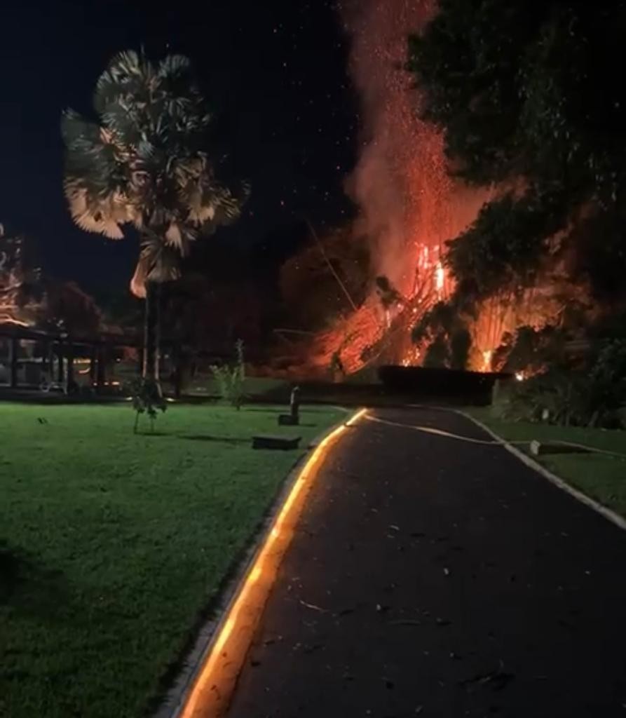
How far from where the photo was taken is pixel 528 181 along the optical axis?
1656 cm

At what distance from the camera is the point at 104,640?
4.68m

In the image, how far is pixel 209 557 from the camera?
6.79m

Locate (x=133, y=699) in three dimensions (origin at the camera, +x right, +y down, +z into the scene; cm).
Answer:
(-73, 138, 393)

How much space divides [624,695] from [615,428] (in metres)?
17.5

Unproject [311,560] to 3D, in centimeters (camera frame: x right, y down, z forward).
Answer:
(-1, 145, 698)

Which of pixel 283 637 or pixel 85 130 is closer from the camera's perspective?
pixel 283 637

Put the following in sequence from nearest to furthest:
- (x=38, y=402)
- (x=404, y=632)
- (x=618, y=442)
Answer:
(x=404, y=632), (x=618, y=442), (x=38, y=402)

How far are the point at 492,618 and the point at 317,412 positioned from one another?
20109mm

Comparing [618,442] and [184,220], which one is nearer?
[618,442]

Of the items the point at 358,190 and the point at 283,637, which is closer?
the point at 283,637

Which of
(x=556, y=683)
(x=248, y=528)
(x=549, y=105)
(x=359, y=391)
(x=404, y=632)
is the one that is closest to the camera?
(x=556, y=683)

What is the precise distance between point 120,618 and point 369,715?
5.50 feet

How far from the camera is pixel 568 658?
4.76 meters

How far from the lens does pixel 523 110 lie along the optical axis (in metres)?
11.3

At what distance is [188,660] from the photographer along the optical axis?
4.51 metres

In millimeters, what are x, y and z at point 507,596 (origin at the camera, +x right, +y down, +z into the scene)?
(1200, 1461, 5984)

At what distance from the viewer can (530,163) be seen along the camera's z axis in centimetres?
1355

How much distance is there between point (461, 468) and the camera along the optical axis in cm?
1321

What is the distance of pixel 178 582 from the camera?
6.02m

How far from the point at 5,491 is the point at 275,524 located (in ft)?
9.73

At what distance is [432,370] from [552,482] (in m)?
23.8

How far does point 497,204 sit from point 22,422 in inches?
406
